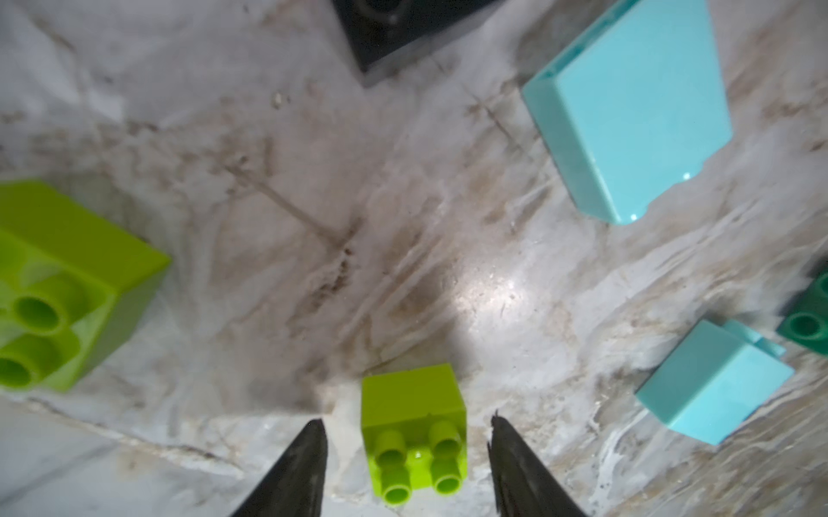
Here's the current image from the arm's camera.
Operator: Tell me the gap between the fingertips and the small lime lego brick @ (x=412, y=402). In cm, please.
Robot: Approx. 1.4 cm
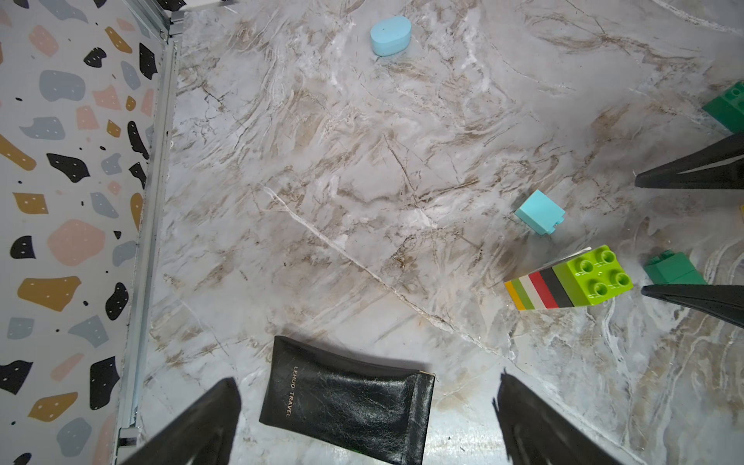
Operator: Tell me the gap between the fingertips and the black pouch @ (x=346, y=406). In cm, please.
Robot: Approx. 20.8 cm
